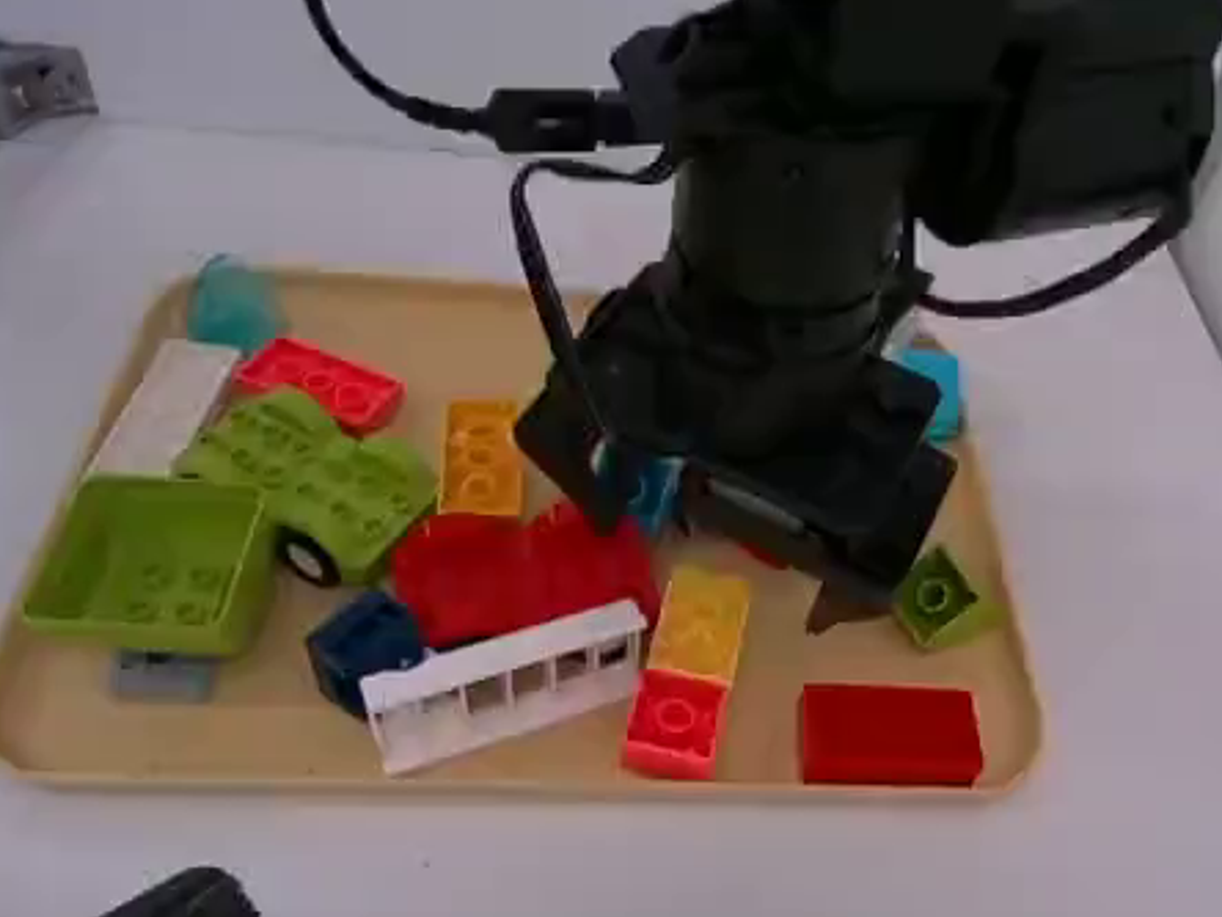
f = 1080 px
(1) the depth at the wooden tray? No need to be exact. Use a full sentence.
Solution: Measured from the camera, the wooden tray is 368 mm away.
(2) The yellow block at pixel (700, 623) less wide than 49 mm? Return a boolean.
Solution: true
(3) Tell me how far into the scene the green box at pixel (158, 568) sits, measured from the camera. No need to be exact. Use a full sentence.
Solution: The green box at pixel (158, 568) is at a depth of 390 mm.
